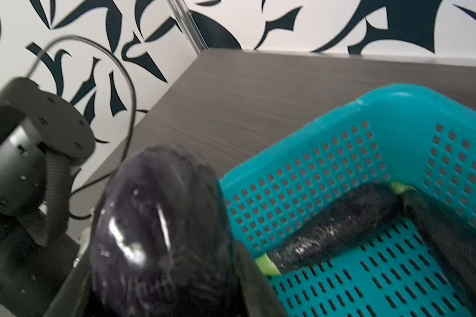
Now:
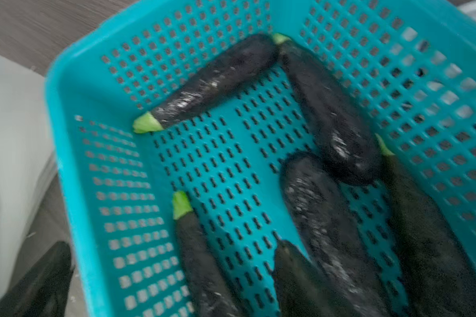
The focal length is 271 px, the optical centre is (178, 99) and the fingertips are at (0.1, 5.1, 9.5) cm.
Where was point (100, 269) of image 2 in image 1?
out of view
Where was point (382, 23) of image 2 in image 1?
out of view
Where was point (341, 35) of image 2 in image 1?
[473, 190]
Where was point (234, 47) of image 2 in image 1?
[348, 195]
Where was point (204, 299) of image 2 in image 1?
out of view
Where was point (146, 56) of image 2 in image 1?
[262, 201]
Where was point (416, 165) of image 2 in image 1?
out of view
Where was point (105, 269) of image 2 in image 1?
out of view
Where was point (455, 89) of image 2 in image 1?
out of view
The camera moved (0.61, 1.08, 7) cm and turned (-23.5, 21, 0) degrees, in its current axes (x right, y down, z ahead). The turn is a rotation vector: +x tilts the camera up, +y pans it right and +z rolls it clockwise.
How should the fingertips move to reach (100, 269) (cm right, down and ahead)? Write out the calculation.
In image 1: out of view, so can't triangulate
Depth by eye ≈ 15.4 cm
Right of the camera ≈ -4.4 cm
Down from the camera ≈ 9.1 cm
Offset = (right, down, depth) − fingertips = (-4.4, 9.1, 15.4) − (0.1, 5.1, 9.5) = (-4.5, 4.0, 5.9) cm
Between the fingers? no
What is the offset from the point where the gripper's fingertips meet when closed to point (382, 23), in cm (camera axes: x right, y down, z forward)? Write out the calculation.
In image 1: out of view, so can't triangulate
Depth by eye ≈ 19.2 cm
Right of the camera ≈ 14.5 cm
Down from the camera ≈ -5.0 cm
Offset = (right, down, depth) − fingertips = (14.5, -5.0, 19.2) − (0.1, 5.1, 9.5) = (14.4, -10.1, 9.7) cm
Between the fingers? no
